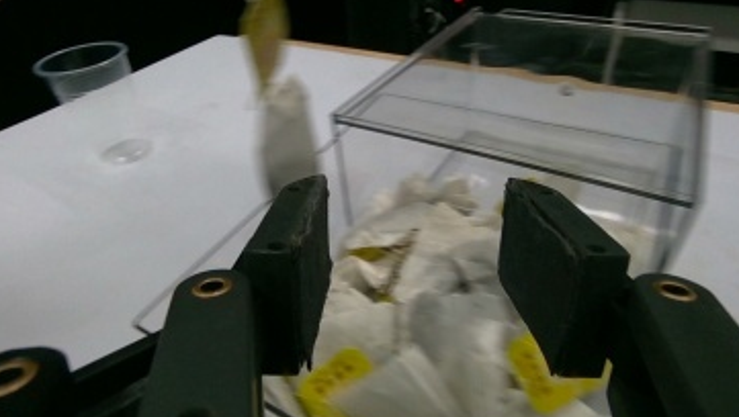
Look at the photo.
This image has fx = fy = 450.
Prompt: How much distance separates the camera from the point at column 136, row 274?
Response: Approximately 305 mm.

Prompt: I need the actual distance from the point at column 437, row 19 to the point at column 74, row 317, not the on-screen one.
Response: Just about 1776 mm.

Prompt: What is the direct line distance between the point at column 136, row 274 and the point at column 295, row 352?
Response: I'd say 272 mm.

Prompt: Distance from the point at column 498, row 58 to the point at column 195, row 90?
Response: Around 363 mm.

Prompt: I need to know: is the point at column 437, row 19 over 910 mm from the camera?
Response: Yes

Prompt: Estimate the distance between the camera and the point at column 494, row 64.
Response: Its depth is about 332 mm.

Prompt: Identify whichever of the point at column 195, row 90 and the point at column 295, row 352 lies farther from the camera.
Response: The point at column 195, row 90 lies farther out.

